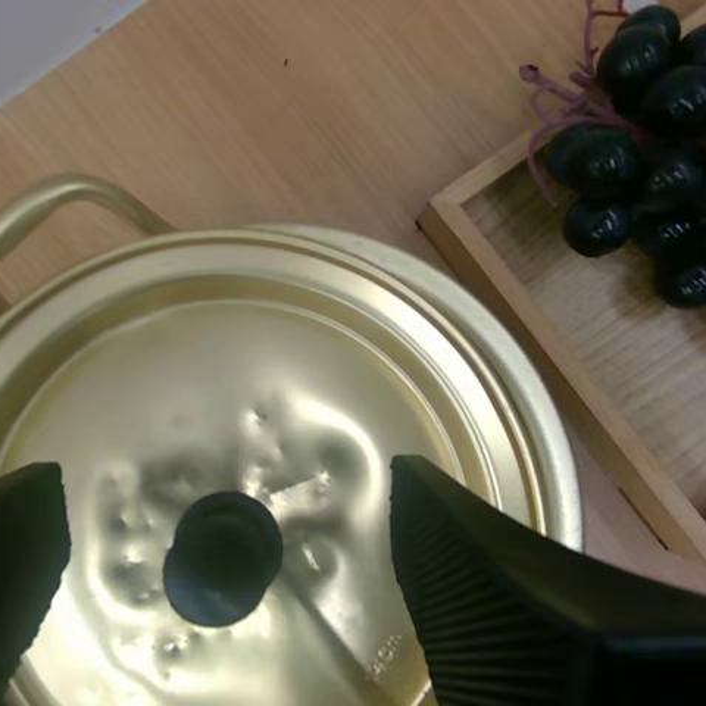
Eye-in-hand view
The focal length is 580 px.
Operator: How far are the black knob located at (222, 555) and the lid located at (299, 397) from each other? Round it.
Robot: 5 centimeters
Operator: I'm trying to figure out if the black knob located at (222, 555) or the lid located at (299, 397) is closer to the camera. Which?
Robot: the black knob
